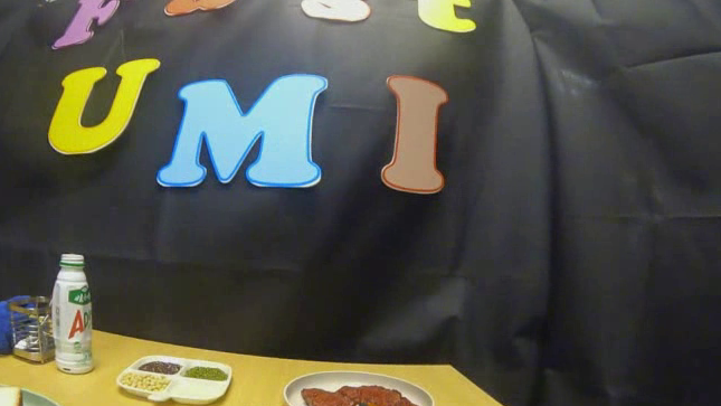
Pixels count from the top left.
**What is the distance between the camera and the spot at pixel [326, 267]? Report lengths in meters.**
0.743 meters

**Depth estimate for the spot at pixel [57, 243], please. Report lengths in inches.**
26.4 inches

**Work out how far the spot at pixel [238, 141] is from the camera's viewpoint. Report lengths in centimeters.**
76.7 centimeters

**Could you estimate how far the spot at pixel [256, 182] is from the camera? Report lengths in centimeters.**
75.1 centimeters

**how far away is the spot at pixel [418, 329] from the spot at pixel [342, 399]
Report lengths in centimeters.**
35.4 centimeters

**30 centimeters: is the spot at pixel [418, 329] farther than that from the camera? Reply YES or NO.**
YES

